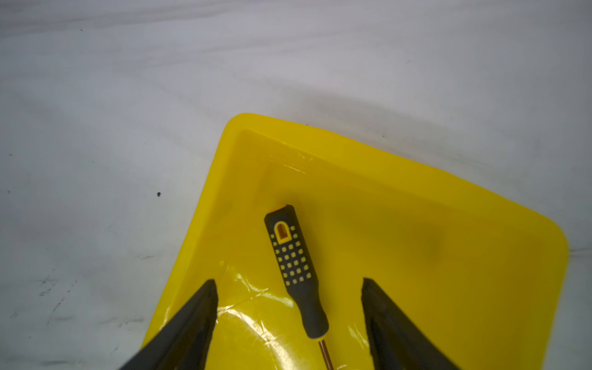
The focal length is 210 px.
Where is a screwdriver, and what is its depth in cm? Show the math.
Location: (284, 232)
Opposite edges: (289, 294), (318, 284)
Span in pixels = sqrt((318 - 289)**2 + (294 - 284)**2) = 31 px
Actual span ~ 2.2 cm
Distance from the camera = focal length * actual span / span in pixels = 210 * 2.2 / 31 = 14.9 cm
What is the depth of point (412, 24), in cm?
19.4
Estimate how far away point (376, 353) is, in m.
0.08
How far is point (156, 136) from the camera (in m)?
0.21
